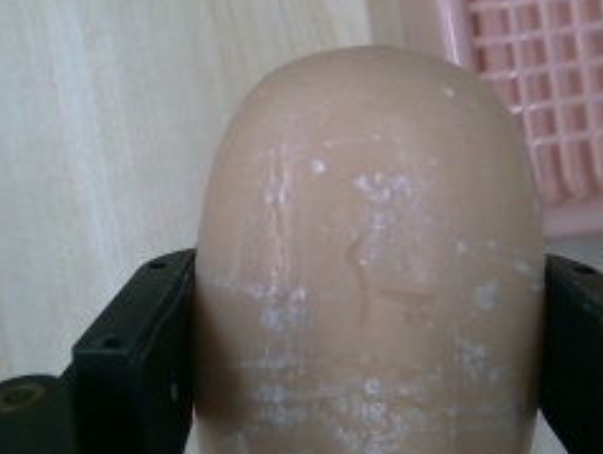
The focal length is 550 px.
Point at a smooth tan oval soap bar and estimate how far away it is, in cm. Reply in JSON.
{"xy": [366, 303], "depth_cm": 7.2}
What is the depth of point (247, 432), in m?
0.08
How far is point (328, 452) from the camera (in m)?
0.07
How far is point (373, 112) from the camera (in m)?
0.07
